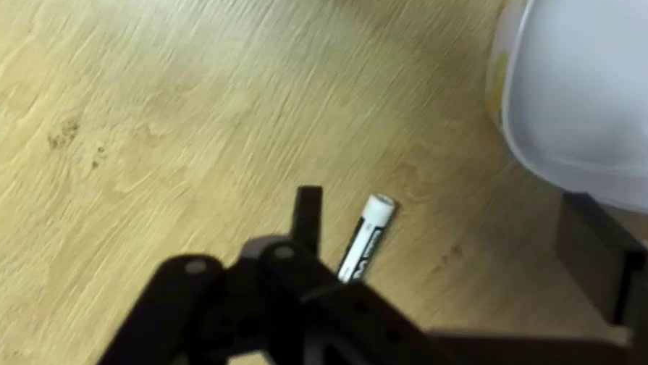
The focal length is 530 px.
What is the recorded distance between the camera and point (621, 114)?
34.9cm

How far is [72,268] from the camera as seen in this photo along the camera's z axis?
394mm

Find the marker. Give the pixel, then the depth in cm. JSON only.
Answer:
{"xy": [366, 238], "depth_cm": 37.7}

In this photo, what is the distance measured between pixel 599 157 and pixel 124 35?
12.81 inches

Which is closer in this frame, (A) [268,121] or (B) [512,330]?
(A) [268,121]

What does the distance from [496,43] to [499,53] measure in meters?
0.021

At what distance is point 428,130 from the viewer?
0.359 metres

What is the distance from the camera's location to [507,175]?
36.9cm

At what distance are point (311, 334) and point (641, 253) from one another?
0.083 metres

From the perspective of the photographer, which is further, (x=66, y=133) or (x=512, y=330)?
(x=512, y=330)

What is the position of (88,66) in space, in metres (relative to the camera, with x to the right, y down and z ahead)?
(-0.155, -0.076, 0.351)

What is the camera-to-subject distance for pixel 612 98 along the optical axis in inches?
13.62

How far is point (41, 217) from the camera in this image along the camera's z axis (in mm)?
382

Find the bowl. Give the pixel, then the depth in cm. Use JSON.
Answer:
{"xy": [646, 189], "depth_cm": 33.5}

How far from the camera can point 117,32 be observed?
34.4 centimetres

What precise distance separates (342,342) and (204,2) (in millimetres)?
298

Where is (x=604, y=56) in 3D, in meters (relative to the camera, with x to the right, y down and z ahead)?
(0.181, -0.082, 0.339)

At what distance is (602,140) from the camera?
1.160 ft

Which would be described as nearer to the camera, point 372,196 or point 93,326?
point 372,196
